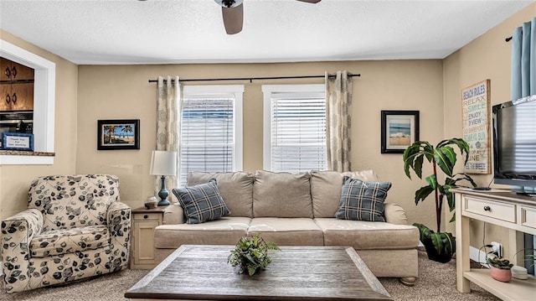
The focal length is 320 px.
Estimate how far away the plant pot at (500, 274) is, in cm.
241.0
